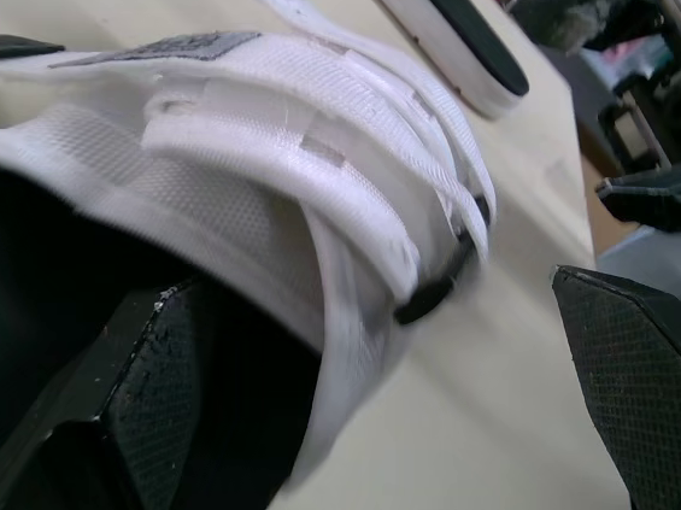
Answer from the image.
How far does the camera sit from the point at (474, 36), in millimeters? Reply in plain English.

The camera is separated from the point at (474, 36) by 320 millimeters.

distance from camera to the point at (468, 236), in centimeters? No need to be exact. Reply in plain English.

In camera coordinates, the point at (468, 236) has a depth of 10 centimeters.

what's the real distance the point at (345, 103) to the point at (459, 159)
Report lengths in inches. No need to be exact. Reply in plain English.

The point at (345, 103) and the point at (459, 159) are 2 inches apart.

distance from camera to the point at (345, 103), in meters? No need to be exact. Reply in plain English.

In this image, the depth of the point at (345, 103) is roughly 0.09 meters.

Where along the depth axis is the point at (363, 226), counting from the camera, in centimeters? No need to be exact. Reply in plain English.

The point at (363, 226) sits 8 centimeters from the camera.

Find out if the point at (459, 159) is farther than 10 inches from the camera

No

